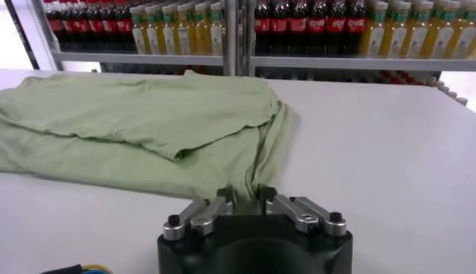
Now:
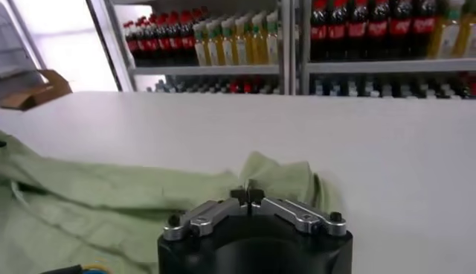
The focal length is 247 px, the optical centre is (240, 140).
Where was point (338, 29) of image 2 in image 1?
[280, 23]
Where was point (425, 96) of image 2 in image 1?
hidden
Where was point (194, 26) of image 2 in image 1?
[131, 9]
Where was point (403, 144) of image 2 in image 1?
[339, 122]
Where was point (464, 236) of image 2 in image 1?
[395, 202]
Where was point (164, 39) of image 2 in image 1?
[96, 20]
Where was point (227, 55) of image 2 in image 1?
[168, 43]
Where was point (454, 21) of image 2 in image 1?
[379, 24]
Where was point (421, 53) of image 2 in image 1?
[353, 52]
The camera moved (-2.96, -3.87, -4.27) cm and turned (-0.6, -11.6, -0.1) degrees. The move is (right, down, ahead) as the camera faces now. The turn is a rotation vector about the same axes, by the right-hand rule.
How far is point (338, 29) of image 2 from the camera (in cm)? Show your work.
Same point in image 1: (280, 23)
Lens distortion: small
Corrected for the turn = (280, 23) rotated by (0.6, 11.6, 0.1) degrees = (334, 13)
Shift in y = 13 - 29 = -16 px
Pixels from centre = 13 - 140 = -127 px
Depth = (focal length · move down - pixels from centre · move ahead) / shift = (247 · (-3.87) - (-127) · (-4.27)) / (-16) = (-955.89 - 542.29) / (-16) = -1498.18 / (-16) = 93.6 cm
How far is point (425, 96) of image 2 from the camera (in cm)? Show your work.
Same point in image 1: hidden, so can't triangulate
Depth ≈ 97.5 cm
